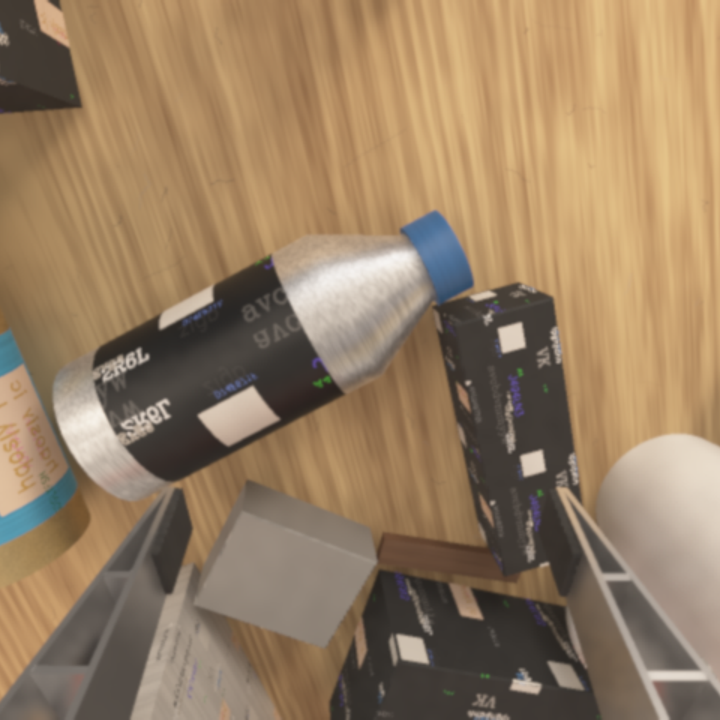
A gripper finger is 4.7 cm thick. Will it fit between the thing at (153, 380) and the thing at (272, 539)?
no

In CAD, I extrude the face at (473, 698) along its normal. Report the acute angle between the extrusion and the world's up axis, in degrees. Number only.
0

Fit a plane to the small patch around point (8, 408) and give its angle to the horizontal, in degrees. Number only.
68

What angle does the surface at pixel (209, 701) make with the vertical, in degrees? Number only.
0

